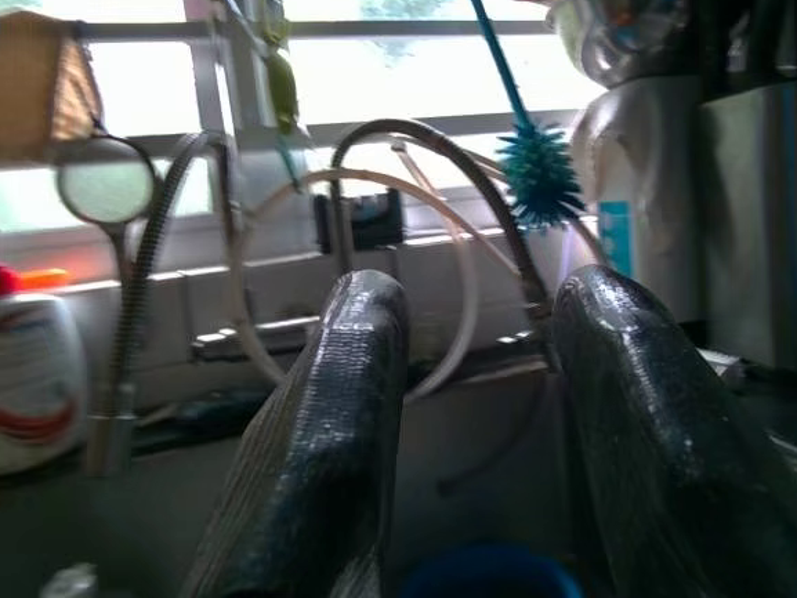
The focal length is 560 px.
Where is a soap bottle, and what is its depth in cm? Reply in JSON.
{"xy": [33, 377], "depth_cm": 43.3}
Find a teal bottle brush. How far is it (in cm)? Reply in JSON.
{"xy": [538, 170], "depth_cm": 43.1}
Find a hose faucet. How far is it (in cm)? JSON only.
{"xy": [441, 199], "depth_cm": 51.8}
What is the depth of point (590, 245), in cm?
47.3
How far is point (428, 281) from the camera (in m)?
0.559
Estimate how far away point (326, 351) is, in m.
0.070
